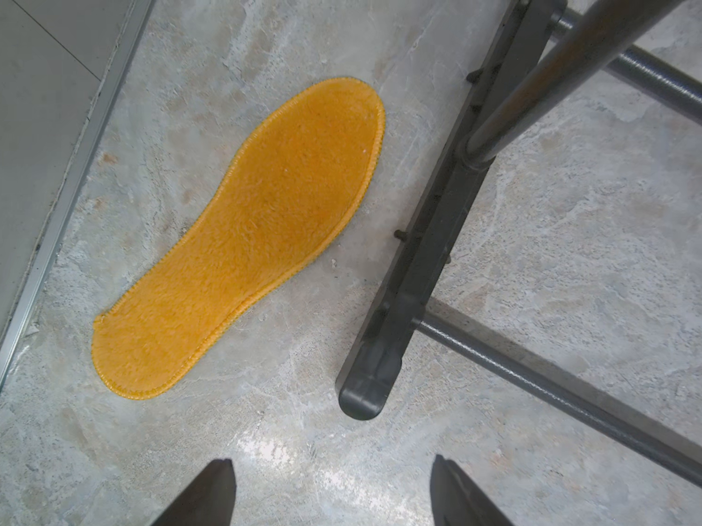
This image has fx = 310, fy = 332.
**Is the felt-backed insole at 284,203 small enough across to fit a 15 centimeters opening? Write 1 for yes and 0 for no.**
1

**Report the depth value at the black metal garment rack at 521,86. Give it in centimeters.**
The depth is 12.2 centimeters.

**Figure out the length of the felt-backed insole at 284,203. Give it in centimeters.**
Probably 23.9 centimeters.

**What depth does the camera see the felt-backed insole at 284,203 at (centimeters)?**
The depth is 19.7 centimeters.

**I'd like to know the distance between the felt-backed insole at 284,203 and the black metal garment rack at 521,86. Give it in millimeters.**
130 millimeters

